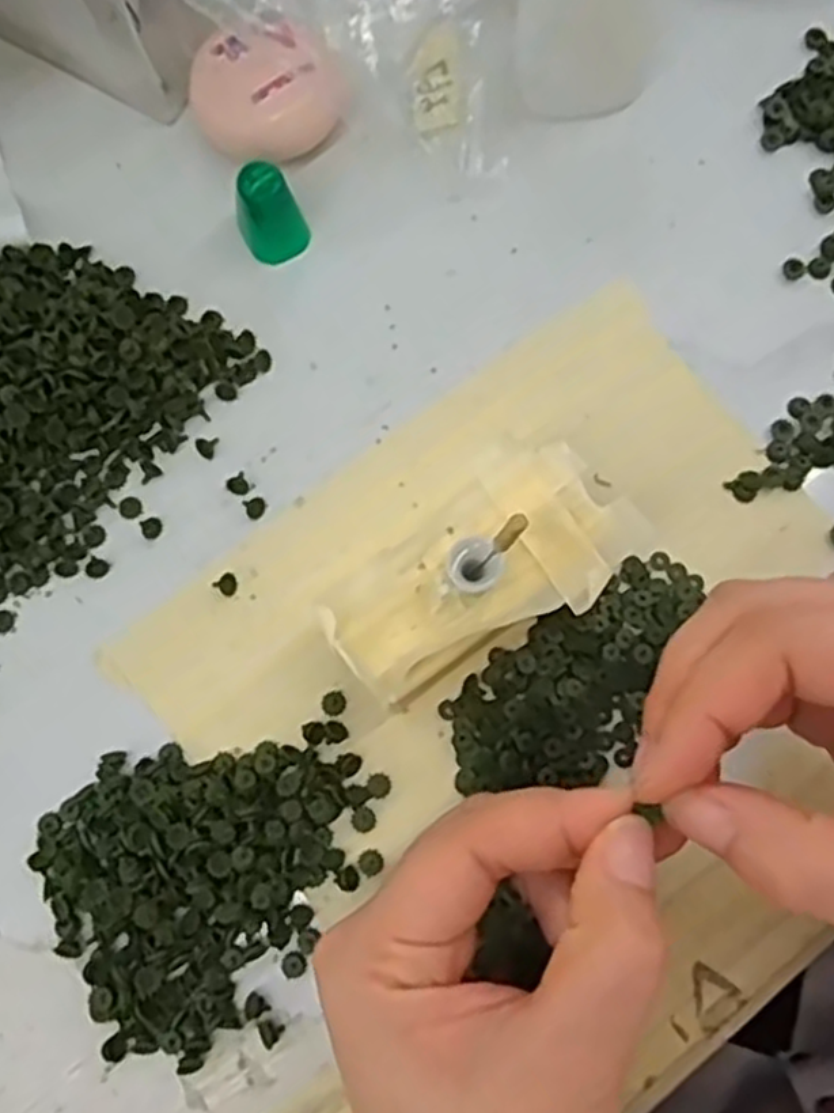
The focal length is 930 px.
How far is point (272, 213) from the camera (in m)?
0.285
